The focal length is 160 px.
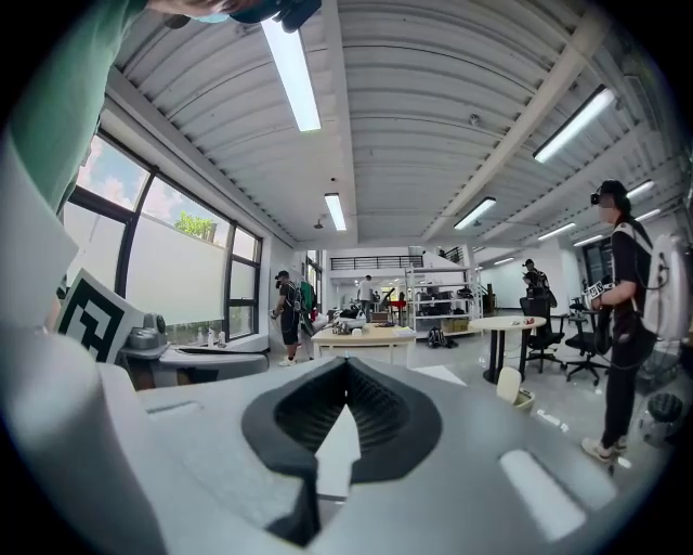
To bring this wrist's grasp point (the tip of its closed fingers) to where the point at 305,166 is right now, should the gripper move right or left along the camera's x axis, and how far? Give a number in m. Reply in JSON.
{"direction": "left", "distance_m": 0.574}

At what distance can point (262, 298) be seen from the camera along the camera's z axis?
10.988 feet

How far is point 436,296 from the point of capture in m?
4.156

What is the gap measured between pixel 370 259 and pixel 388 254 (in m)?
0.578

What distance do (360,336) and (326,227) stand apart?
9.826 feet

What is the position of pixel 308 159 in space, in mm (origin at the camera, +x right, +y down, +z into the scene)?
(-527, -1508, 1788)

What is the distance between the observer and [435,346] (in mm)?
3142

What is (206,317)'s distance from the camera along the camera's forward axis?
200.7 cm

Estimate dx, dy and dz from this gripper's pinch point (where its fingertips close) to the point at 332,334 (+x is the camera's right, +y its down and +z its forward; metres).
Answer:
(-0.159, 0.523, 1.498)

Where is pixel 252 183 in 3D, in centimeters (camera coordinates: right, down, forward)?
(-149.6, -146.1, 211.1)

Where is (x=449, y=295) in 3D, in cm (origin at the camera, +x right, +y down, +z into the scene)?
(276.1, 48.2, 405.3)

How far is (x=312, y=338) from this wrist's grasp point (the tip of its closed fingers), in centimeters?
149.2

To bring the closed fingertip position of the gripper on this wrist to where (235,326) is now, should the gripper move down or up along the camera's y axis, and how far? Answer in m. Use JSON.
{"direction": "down", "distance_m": 0.887}

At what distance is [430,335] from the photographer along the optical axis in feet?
10.770

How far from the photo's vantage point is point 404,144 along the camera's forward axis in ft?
5.109

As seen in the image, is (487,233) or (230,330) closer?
(230,330)

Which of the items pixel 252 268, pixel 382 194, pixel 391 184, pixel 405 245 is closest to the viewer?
pixel 391 184

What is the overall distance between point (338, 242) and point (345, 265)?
1.033 metres

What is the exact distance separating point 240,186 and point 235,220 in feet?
2.350

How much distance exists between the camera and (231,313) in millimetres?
2602

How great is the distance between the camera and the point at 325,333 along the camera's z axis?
1.674 metres

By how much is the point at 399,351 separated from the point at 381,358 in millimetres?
490

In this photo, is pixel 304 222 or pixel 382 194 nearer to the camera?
pixel 382 194

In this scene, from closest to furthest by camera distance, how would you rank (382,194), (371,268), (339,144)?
(339,144), (382,194), (371,268)

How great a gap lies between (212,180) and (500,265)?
21.239ft

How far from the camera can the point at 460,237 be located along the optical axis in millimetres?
3876

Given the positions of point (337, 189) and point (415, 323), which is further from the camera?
point (415, 323)
